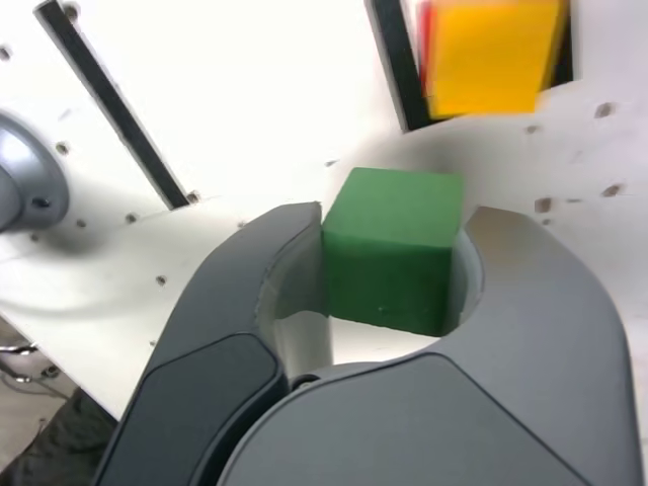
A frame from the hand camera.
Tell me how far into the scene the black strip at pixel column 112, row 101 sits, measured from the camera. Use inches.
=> about 10.6 inches
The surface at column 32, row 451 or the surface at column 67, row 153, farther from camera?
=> the surface at column 32, row 451
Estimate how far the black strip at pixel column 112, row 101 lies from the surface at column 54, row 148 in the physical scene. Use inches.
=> about 2.8 inches
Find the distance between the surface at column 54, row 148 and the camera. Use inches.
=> about 11.7 inches
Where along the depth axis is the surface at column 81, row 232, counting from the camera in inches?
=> about 13.6 inches
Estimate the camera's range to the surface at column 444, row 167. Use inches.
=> about 10.3 inches
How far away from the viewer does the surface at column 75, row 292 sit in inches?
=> about 15.5 inches
